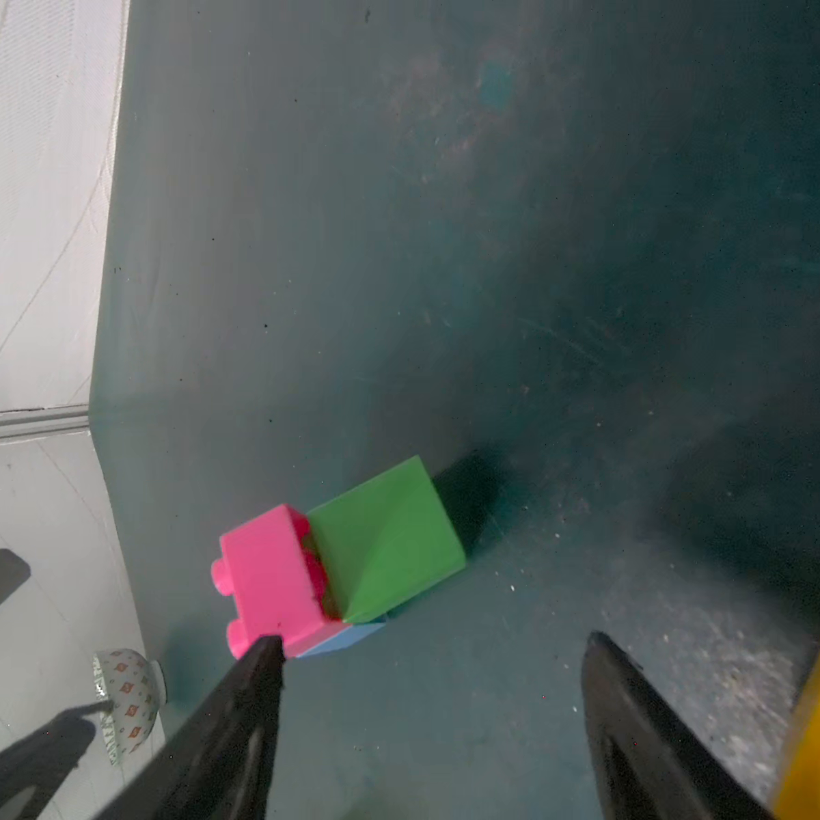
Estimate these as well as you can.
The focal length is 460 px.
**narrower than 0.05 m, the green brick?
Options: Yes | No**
Yes

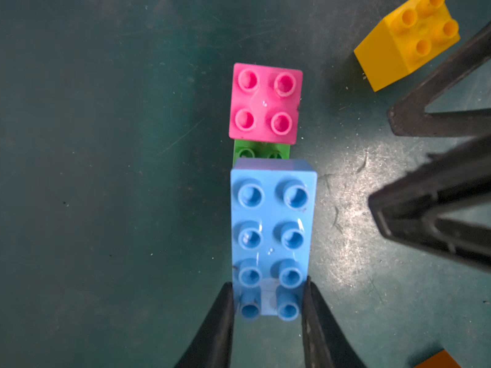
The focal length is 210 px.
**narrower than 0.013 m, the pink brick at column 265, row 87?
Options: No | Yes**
No

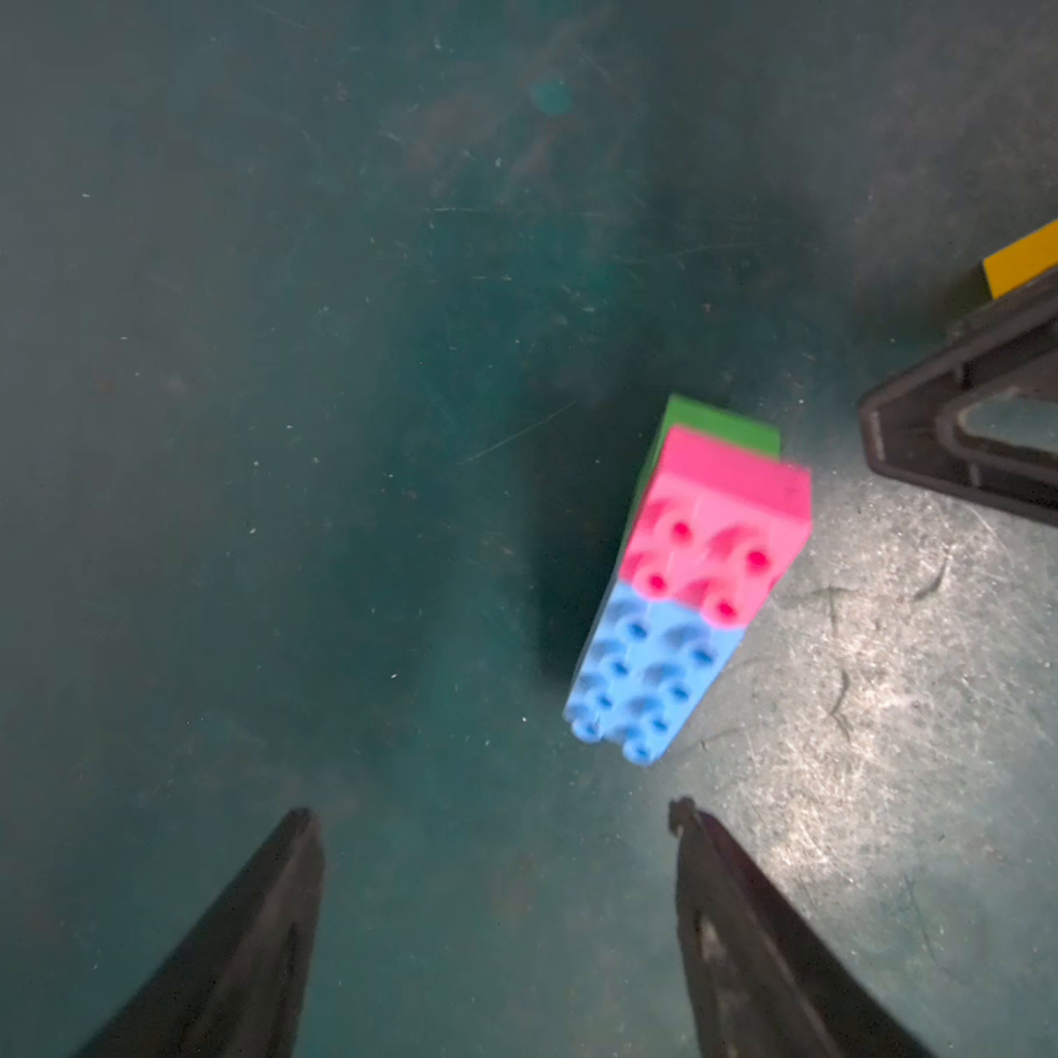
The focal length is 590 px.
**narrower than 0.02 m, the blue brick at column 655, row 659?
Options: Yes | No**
No

